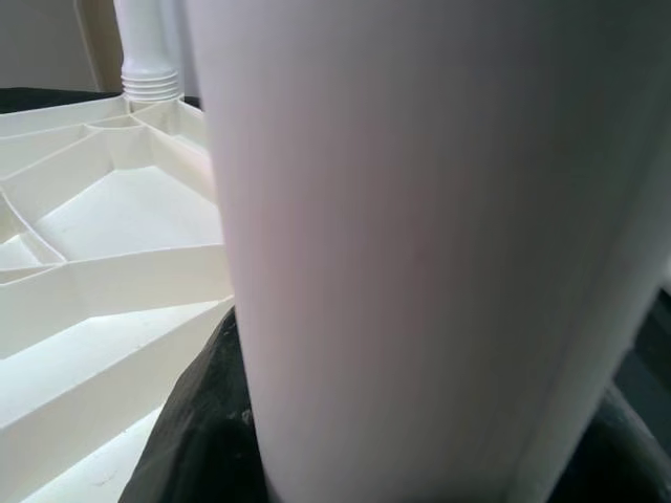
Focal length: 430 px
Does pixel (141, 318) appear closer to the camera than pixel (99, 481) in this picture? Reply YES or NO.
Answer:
NO
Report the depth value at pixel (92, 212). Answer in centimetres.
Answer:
Pixel (92, 212) lies at roughly 30.0 cm from the camera.
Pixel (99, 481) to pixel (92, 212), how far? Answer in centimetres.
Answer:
The segment joining pixel (99, 481) and pixel (92, 212) has a length of 20.1 cm.
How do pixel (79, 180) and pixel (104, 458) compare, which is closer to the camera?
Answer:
Of pixel (79, 180) and pixel (104, 458), the one in front from the camera's view is pixel (104, 458).
